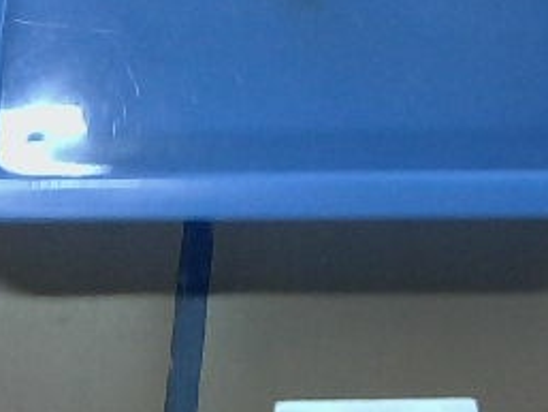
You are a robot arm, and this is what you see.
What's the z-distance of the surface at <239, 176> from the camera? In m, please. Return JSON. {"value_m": 0.304}
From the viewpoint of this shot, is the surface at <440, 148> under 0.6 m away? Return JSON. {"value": true}
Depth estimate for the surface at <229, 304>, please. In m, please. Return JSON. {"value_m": 0.317}
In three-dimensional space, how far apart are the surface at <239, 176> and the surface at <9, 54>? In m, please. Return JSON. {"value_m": 0.107}
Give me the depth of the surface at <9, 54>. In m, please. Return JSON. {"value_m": 0.354}
